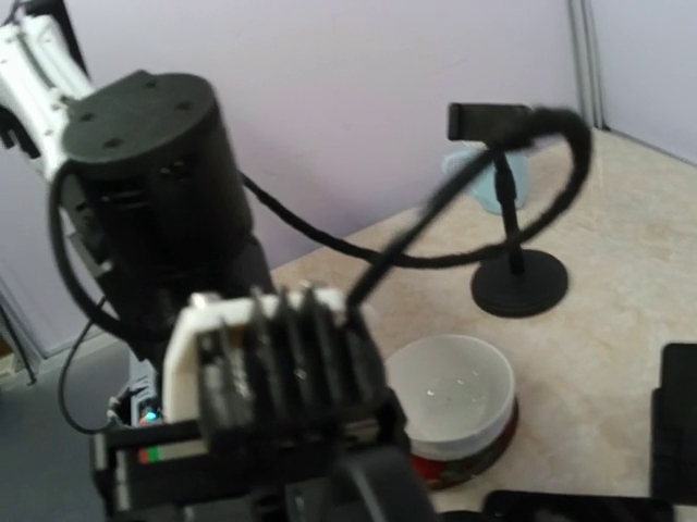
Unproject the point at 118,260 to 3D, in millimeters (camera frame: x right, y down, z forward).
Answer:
(-82, 0, 194)

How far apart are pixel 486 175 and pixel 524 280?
0.18 metres

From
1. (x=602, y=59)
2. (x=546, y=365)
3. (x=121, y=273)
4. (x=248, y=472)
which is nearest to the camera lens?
(x=248, y=472)

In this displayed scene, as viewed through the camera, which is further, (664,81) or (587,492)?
(664,81)

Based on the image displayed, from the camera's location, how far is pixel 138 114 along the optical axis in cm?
17.7

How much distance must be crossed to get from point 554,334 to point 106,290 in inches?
17.92

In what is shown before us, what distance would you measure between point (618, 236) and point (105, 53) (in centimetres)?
69.3

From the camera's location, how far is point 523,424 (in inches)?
18.70

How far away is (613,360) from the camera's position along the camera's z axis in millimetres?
500

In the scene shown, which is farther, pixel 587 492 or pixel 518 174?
pixel 518 174

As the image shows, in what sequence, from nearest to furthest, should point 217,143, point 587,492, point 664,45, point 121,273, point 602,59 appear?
point 217,143
point 121,273
point 587,492
point 664,45
point 602,59

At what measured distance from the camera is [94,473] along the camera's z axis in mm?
154

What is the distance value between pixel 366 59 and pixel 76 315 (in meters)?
0.58

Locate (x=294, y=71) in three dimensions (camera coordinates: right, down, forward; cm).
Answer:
(-6.8, -26.6, 75.2)

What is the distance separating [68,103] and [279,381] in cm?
28.2

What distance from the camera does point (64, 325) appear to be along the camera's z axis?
80.0 centimetres

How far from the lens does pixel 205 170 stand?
0.17 m

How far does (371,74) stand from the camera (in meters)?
0.79

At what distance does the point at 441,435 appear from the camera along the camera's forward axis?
18.56 inches

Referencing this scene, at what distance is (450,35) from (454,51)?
2.7 centimetres

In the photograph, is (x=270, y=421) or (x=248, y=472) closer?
(x=270, y=421)

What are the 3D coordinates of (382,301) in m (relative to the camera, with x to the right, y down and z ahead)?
(0.049, 0.050, 0.684)

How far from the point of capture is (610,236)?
0.66 m
